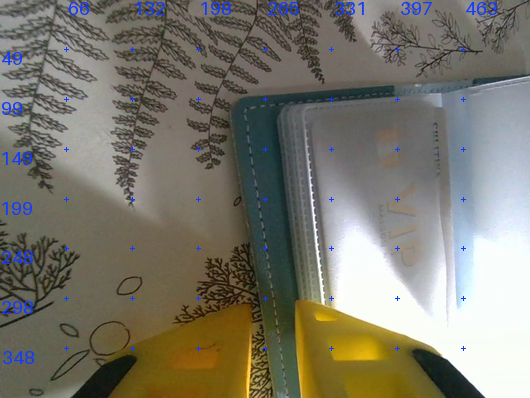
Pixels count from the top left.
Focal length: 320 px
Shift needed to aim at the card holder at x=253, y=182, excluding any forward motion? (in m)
0.006 meters to the left and 0.038 meters up

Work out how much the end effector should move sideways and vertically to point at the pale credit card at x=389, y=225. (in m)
0.036 meters to the right and 0.021 meters up

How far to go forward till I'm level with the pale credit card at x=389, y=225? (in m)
Approx. 0.017 meters

